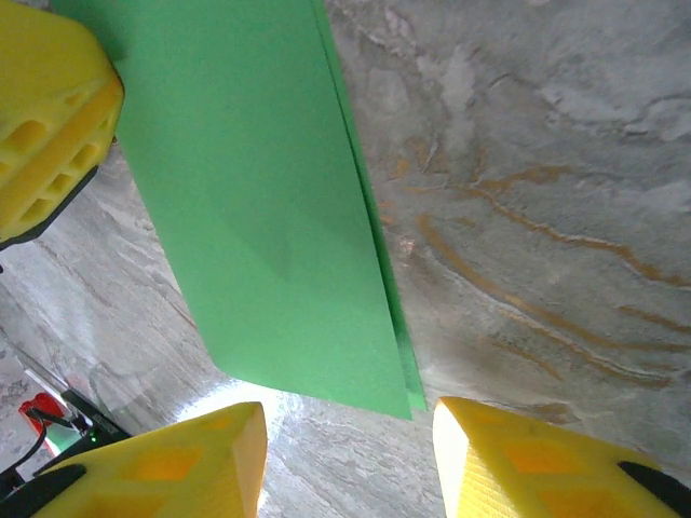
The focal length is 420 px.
Query: Assess if the surface at 208,437 is at a larger distance from the camera than the surface at 151,77. (Y/N)
Result: N.
Query: the surface at 610,367 vs the surface at 69,65, which is further away
Result: My answer is the surface at 69,65.
Query: Depth check: is the surface at 672,384 in front of the surface at 425,355 from the camera's point of view? (Y/N)
Result: Y.
